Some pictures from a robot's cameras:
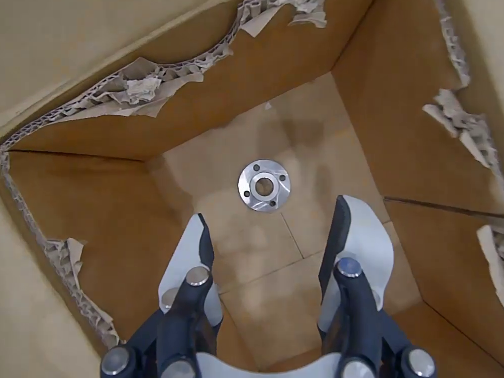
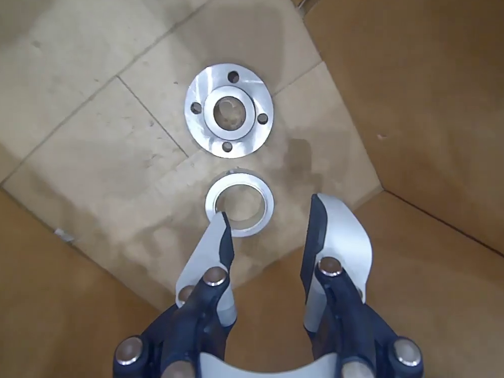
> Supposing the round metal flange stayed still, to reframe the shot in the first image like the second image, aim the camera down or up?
down
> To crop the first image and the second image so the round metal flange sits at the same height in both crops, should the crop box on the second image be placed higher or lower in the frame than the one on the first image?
higher
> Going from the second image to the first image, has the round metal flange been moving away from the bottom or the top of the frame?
the top
